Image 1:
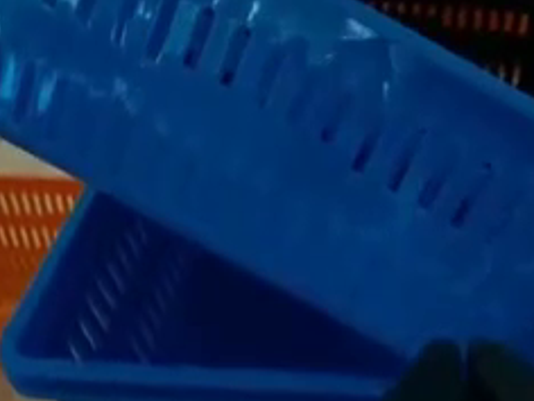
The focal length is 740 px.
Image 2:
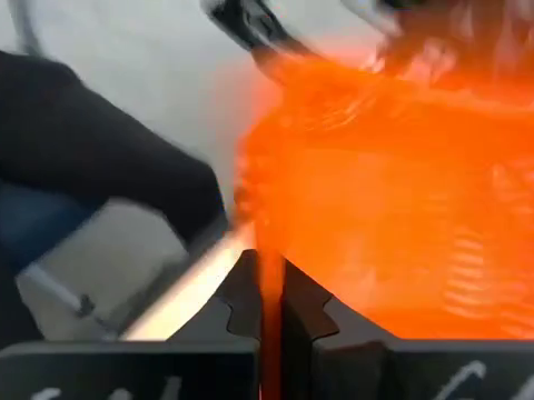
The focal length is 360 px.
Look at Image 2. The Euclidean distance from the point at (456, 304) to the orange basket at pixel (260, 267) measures 14.0 cm.
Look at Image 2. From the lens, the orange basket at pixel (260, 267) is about 9.1 cm away.
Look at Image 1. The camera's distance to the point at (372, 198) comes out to 14.5 cm.
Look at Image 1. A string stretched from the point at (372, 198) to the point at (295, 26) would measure 3.6 cm.
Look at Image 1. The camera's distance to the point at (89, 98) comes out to 15.3 cm.
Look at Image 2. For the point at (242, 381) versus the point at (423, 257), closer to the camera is the point at (242, 381).
